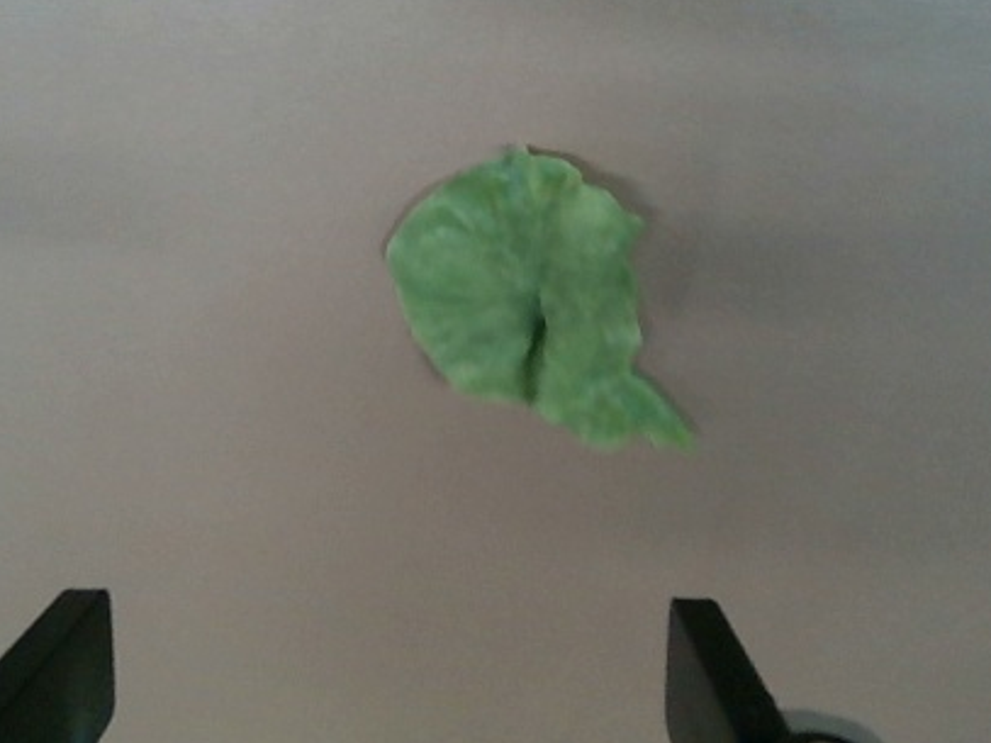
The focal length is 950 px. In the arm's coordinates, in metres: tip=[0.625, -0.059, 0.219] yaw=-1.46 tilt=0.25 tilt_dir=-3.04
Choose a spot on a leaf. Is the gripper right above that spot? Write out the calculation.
Leaf: at (510, 266)
Going straight down, the gripper lands at: (423, 256)
Gap right in the picture ≈ 0.034 m
Gap up in the picture ≈ -0.004 m
Picture right, in the arm's axes = (cos(yaw), sin(yaw)) = (cos(-1.46), sin(-1.46)) = (0.111, -0.994)
Picture up, in the arm's axes = (-sin(yaw), cos(yaw)) = (0.994, 0.111)
Move = gap right × picture right + gap up × picture up = 0.034 × (0.111, -0.994) + (-0.004) × (0.994, 0.111) = (0.000, -0.034) m
Target = tip + move = (0.625, -0.059) + (0.000, -0.034) = (0.625, -0.093) m
Length of the move = √(0.000² + (-0.034)²) = 0.034 m
Lined up (within 0.02 m)? 0.034 ≥ 0.02, so no
